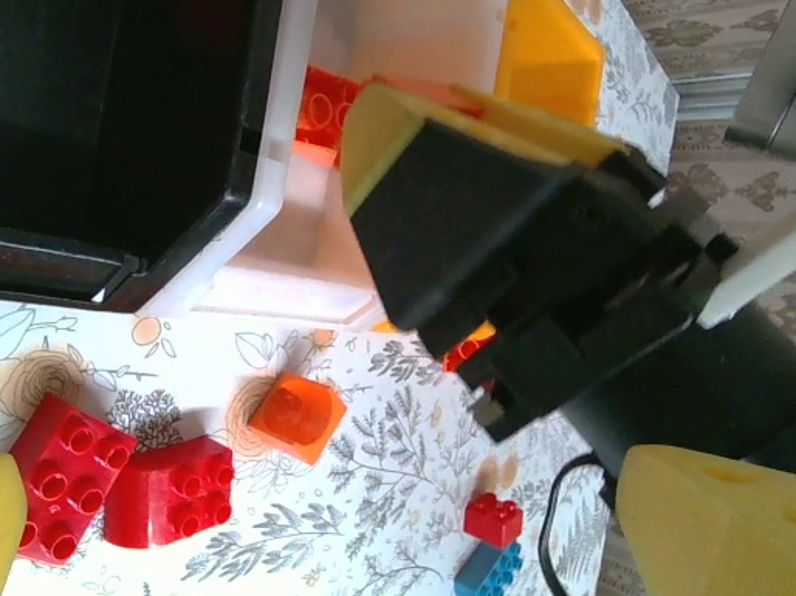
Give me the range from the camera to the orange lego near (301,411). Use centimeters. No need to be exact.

28

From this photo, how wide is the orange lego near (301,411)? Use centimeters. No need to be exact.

4

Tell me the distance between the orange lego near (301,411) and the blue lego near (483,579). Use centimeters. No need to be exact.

27

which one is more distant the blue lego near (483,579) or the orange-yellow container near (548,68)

blue lego

